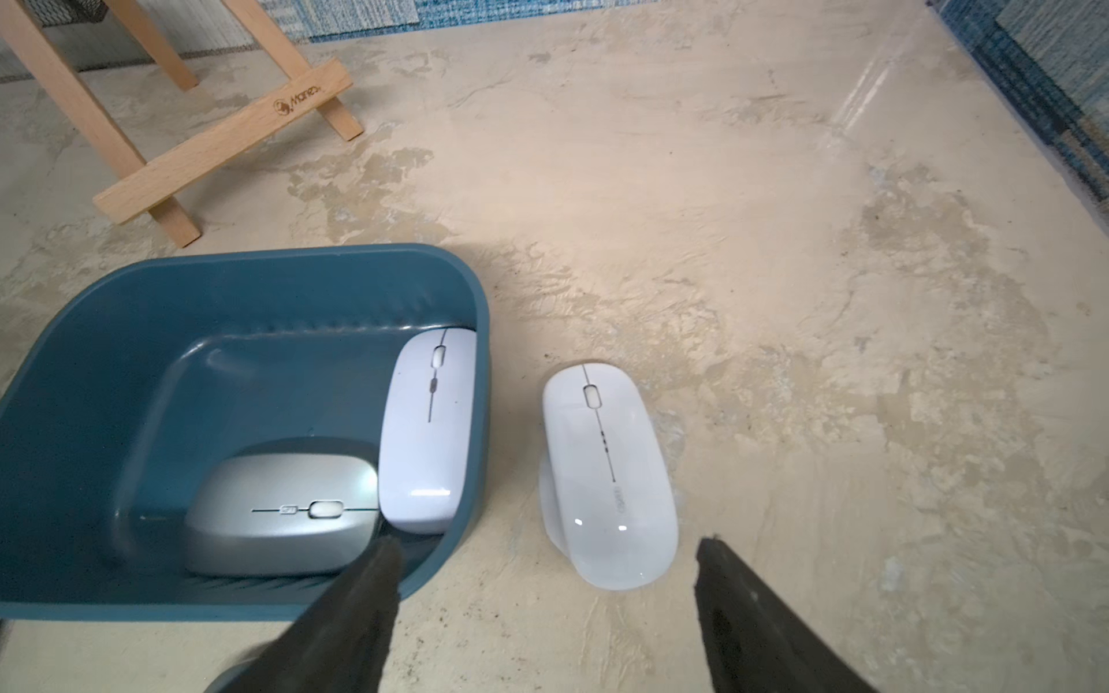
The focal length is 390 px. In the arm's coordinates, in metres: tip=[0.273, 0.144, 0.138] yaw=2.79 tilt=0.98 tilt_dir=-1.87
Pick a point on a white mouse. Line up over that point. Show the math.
White mouse: pixel (606, 496)
Where the gripper would land: (570, 572)
Gap right in the image ≈ 0.019 m
Gap up in the image ≈ 0.030 m
Image right, in the arm's axes = (cos(yaw), sin(yaw)) = (cos(2.79), sin(2.79)) = (-0.939, 0.344)
Image up, in the arm's axes = (-sin(yaw), cos(yaw)) = (-0.344, -0.939)
Move = gap right × image right + gap up × image up = 0.019 × (-0.939, 0.344) + 0.030 × (-0.344, -0.939) = (-0.028, -0.022) m
New position = tip + move = (0.273, 0.144) + (-0.028, -0.022) = (0.245, 0.122) m
Distance to move = √((-0.028)² + (-0.022)²) = 0.036 m
Lined up already (within 0.02 m)? 0.036 ≥ 0.02, so no
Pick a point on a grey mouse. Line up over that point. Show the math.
Grey mouse: pixel (282, 513)
Where the gripper would land: (570, 572)
Gap right in the image ≈ -0.146 m
Gap up in the image ≈ 0.024 m
Image right, in the arm's axes = (cos(yaw), sin(yaw)) = (cos(2.79), sin(2.79)) = (-0.939, 0.344)
Image up, in the arm's axes = (-sin(yaw), cos(yaw)) = (-0.344, -0.939)
Move = gap right × image right + gap up × image up = -0.146 × (-0.939, 0.344) + 0.024 × (-0.344, -0.939) = (0.129, -0.073) m
New position = tip + move = (0.273, 0.144) + (0.129, -0.073) = (0.402, 0.071) m
Distance to move = √(0.129² + (-0.073)²) = 0.148 m
Lined up already (within 0.02 m)? 0.148 ≥ 0.02, so no
